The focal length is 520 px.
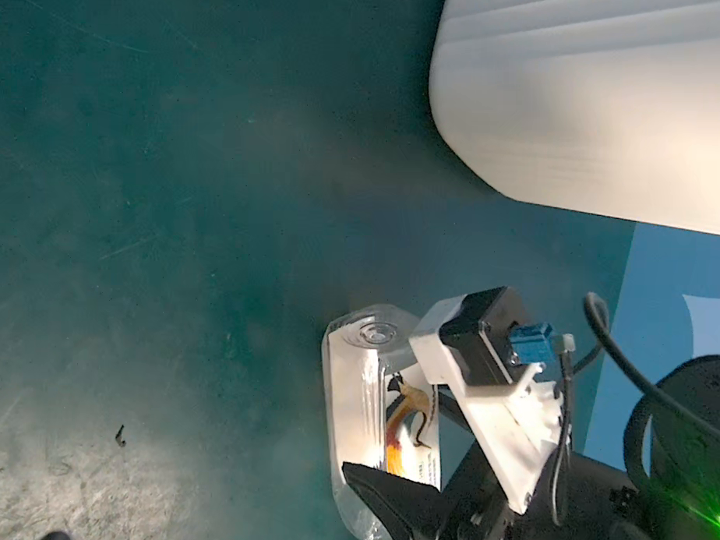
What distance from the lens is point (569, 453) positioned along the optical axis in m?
0.262

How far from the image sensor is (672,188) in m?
0.315

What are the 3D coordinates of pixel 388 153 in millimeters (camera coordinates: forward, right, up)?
(352, 18, 73)

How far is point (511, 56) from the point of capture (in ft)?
1.017

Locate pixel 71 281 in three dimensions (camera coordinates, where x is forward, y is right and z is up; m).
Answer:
(0.213, -0.120, -0.005)

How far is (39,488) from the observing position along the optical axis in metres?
0.219

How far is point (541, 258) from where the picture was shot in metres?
0.580

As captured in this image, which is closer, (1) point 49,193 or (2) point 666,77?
(1) point 49,193

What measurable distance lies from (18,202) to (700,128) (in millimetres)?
307

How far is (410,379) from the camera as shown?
297mm

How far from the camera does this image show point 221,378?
0.921ft

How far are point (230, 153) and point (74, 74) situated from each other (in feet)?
0.257

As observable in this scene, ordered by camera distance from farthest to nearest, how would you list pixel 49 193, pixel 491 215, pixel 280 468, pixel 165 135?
pixel 491 215
pixel 280 468
pixel 165 135
pixel 49 193

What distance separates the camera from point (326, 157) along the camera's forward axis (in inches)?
12.16

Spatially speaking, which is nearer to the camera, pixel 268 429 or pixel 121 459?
pixel 121 459

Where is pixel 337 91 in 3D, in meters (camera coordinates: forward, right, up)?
(0.305, -0.014, 0.098)

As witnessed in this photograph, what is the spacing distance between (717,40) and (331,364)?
24.8cm

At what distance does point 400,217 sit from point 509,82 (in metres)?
0.111

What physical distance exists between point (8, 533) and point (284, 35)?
0.245m

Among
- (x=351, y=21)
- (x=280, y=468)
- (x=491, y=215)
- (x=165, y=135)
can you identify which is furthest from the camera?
(x=491, y=215)

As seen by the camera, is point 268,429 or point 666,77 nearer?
point 666,77

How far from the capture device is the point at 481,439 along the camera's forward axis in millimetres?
231

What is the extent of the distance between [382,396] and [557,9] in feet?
0.742
